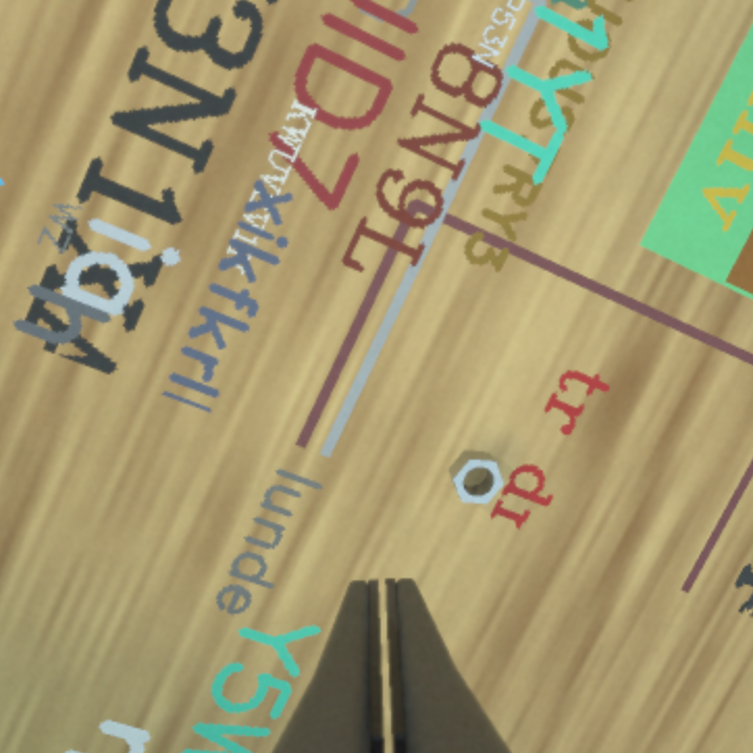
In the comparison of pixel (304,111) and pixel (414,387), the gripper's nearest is pixel (414,387).
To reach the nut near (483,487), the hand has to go right.
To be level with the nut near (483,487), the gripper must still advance 6.1 centimetres.
